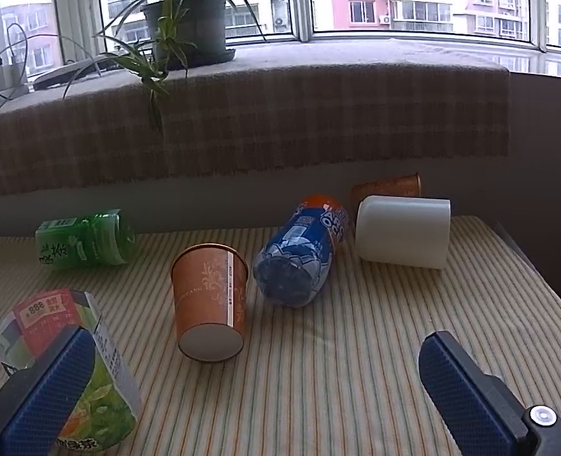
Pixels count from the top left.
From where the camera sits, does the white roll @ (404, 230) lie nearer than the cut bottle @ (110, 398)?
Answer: no
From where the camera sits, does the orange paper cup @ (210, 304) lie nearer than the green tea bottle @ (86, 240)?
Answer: yes
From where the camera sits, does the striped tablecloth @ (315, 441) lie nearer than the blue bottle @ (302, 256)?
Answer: yes
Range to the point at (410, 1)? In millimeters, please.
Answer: 1113 mm
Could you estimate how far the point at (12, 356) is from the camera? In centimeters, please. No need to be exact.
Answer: 20 cm
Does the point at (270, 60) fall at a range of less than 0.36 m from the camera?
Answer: no
